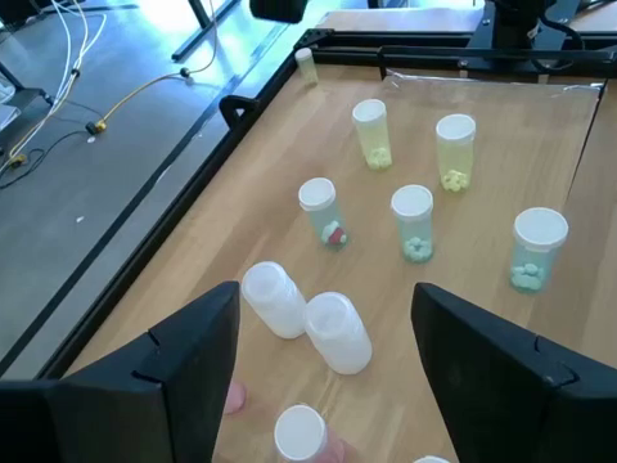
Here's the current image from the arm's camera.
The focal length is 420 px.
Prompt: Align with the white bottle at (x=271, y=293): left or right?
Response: left

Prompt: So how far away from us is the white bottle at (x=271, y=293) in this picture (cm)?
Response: around 26.7 centimeters

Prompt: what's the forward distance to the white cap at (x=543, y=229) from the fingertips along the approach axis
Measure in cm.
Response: around 12.3 centimeters

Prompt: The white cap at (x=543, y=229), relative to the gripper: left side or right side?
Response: right

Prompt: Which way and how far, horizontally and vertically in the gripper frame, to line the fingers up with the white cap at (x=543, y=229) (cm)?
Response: 13.2 centimeters right, 2.1 centimeters down

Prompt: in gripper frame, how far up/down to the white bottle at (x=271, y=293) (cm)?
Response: 7.1 centimeters down

